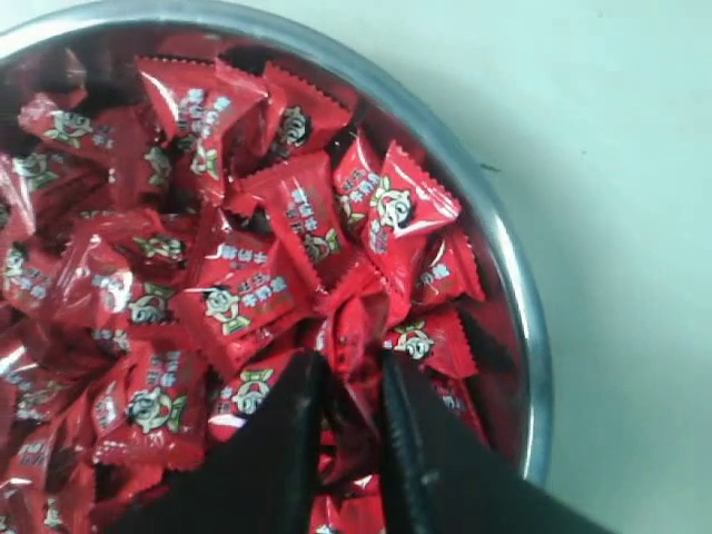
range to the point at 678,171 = 0.18 m
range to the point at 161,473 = 0.16 m
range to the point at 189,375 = 0.16 m
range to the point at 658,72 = 0.18 m
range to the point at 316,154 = 0.17 m
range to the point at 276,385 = 0.10 m
